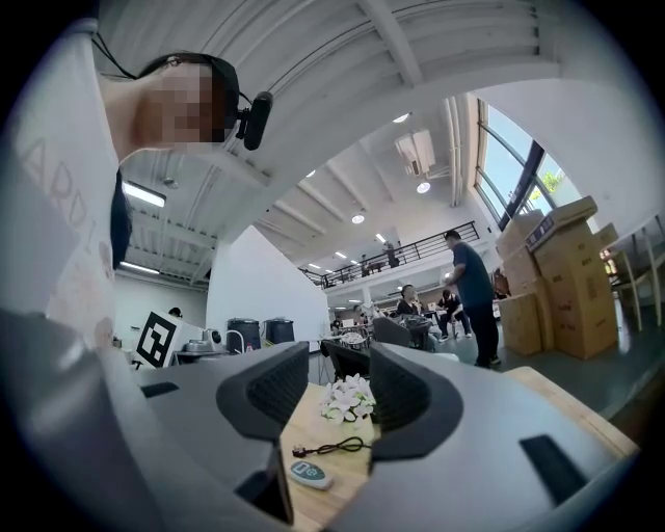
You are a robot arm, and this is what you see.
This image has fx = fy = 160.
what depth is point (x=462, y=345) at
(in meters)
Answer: 2.215 meters
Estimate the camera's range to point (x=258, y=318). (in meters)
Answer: 2.997 meters
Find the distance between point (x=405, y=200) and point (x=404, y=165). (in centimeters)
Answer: 218.8 centimeters
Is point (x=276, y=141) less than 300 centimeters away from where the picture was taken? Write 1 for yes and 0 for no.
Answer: 1
